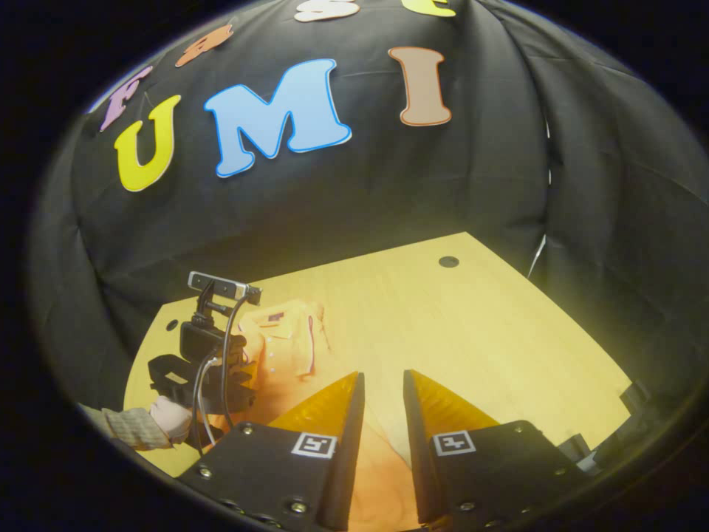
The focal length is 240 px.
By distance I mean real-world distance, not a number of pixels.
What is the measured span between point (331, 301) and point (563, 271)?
622mm

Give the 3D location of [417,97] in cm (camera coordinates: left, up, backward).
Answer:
(-14.3, 49.4, -44.9)

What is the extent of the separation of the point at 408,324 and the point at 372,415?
0.680 ft

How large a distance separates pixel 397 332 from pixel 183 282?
73.5 centimetres

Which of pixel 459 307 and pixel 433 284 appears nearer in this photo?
pixel 459 307

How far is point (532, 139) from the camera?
15.99 inches

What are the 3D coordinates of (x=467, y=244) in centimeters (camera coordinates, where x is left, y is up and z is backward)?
(-32.7, 7.2, -63.6)

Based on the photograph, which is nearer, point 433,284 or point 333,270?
point 433,284

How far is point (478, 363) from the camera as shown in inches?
12.10

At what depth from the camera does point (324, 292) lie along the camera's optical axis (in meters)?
0.58

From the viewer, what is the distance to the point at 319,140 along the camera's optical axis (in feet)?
1.63

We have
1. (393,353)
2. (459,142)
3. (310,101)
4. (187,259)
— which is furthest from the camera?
(187,259)

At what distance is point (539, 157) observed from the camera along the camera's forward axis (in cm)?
42.0

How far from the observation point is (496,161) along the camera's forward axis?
0.51 meters

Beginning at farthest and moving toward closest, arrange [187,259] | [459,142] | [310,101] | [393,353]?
[187,259], [459,142], [310,101], [393,353]

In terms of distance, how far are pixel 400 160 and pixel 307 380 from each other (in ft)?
1.97

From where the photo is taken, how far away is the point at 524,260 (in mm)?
580

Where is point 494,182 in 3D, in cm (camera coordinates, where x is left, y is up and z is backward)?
(-38.0, 26.8, -54.0)

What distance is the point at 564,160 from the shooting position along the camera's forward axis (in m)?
0.36

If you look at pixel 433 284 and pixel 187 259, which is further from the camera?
pixel 187 259

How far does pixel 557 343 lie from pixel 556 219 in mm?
386

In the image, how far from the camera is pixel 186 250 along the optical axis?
24.41 inches

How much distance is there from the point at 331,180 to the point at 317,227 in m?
0.15
